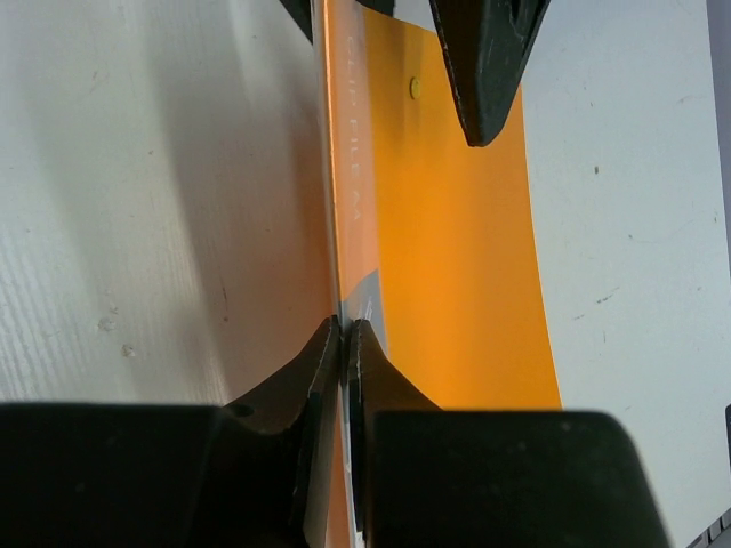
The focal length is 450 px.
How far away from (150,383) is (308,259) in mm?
104

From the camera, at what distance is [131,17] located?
21.4 cm

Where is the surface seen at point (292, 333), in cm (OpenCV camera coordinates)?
(-4.1, 3.0, 25.2)

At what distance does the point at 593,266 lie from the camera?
0.378 meters

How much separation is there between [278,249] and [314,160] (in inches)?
2.24

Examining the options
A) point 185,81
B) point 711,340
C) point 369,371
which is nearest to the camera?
point 369,371

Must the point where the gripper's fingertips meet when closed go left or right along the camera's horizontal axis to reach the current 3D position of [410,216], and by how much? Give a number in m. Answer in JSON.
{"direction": "right", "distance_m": 0.024}

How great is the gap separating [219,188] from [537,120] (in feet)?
0.823

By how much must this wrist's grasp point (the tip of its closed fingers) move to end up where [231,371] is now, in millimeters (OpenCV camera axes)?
(-65, 31, 86)

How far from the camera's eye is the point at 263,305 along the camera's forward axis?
244 millimetres

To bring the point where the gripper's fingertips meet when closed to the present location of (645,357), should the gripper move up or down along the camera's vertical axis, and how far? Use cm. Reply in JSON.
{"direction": "down", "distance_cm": 5.6}

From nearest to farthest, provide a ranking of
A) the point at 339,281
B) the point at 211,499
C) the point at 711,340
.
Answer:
the point at 211,499, the point at 339,281, the point at 711,340

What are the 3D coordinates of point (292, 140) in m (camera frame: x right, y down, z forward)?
(-0.041, -0.079, 0.253)

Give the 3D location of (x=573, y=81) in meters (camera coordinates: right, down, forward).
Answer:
(0.173, -0.166, 0.368)

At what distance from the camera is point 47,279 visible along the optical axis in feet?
0.648

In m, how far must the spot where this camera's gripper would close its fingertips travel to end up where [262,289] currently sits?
0.108

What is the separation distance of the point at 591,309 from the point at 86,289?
1.192ft

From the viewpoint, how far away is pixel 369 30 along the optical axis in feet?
0.477

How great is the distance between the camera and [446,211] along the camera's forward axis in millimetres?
194

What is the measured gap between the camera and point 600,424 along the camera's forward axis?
35 mm

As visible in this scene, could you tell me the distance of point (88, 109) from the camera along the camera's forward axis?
0.674 ft

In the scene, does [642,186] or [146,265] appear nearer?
[146,265]

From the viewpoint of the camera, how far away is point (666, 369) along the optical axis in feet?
1.417

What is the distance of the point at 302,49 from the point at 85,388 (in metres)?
0.211

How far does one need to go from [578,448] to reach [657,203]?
481 mm

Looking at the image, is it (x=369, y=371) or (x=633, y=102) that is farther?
(x=633, y=102)

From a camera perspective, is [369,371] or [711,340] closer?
[369,371]
